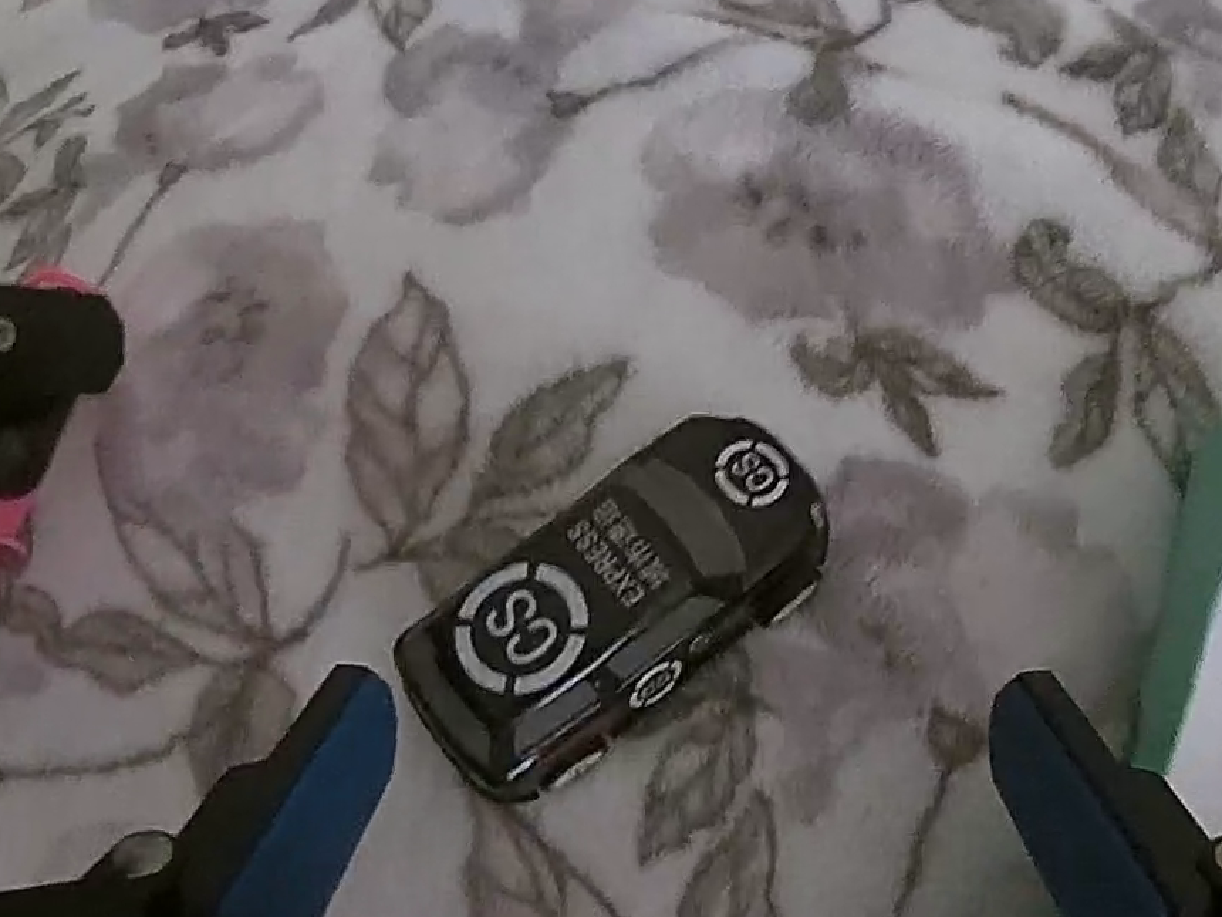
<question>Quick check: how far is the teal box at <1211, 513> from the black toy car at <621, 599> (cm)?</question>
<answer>~9.7 centimetres</answer>
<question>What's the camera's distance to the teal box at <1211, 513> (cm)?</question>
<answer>~12.6 centimetres</answer>
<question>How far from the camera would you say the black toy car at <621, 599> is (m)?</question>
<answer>~0.118 metres</answer>
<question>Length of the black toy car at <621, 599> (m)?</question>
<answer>~0.070 metres</answer>
